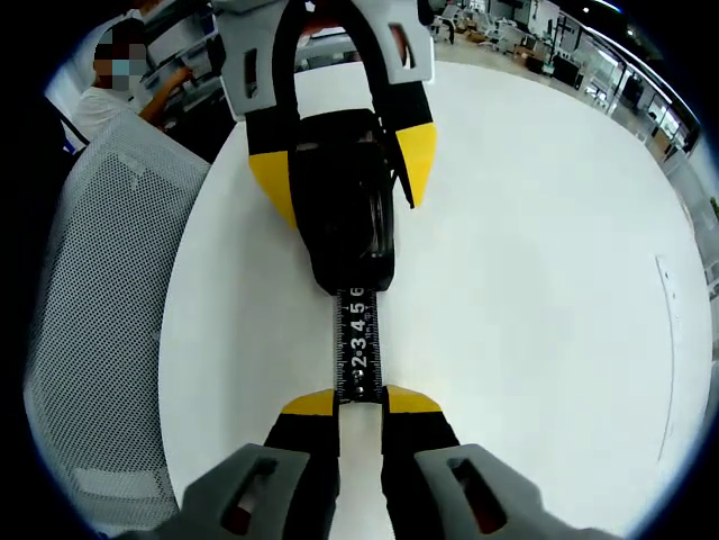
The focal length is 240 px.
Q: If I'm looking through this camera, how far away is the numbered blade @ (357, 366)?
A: The numbered blade @ (357, 366) sits about 11.6 centimeters away.
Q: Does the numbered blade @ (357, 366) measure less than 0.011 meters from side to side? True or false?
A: False
